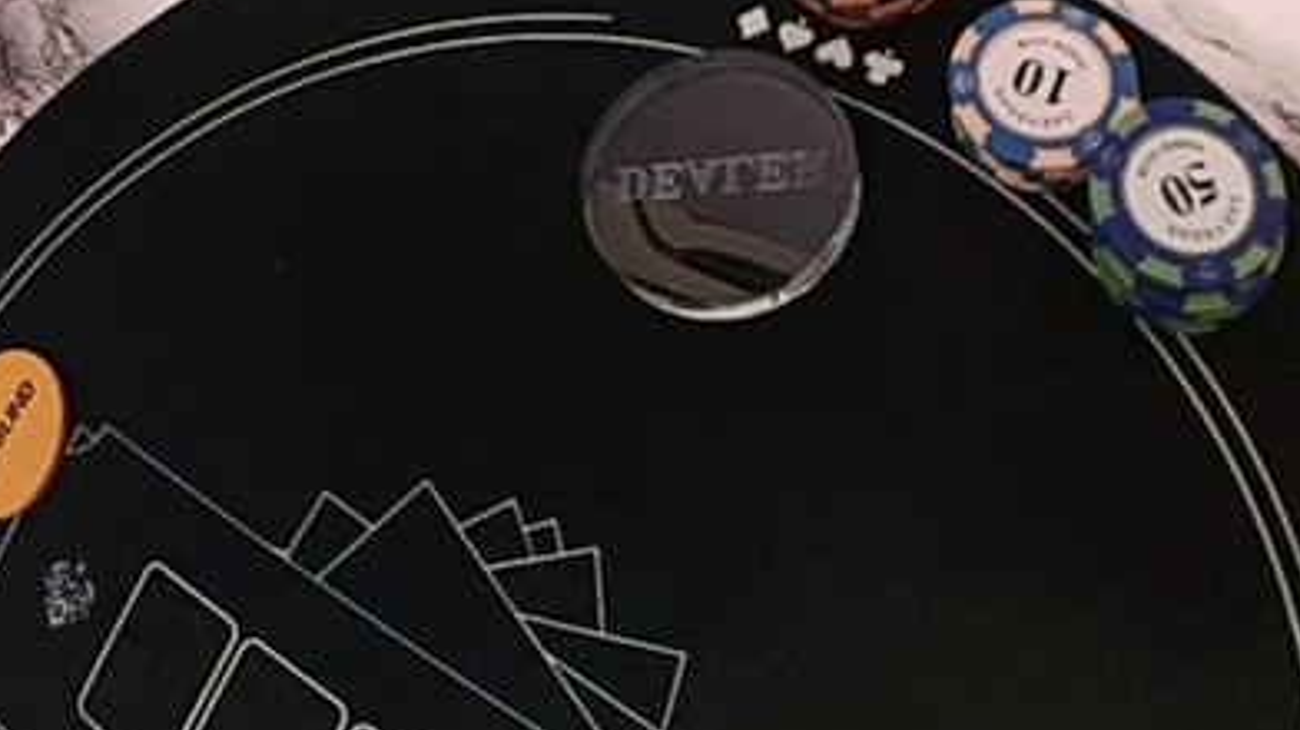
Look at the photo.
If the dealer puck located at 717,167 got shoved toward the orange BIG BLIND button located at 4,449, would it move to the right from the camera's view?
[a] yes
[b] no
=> b
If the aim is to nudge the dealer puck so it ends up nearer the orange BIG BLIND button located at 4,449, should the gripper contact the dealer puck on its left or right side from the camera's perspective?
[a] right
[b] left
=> a
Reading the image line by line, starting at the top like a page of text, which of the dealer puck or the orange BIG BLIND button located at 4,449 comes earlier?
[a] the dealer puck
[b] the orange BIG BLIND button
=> a
